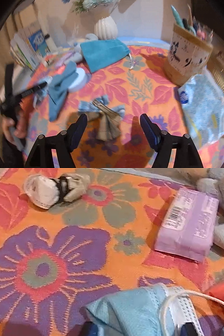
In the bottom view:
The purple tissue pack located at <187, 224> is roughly 4.1 centimetres across.
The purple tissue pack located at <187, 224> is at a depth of 17.3 centimetres.
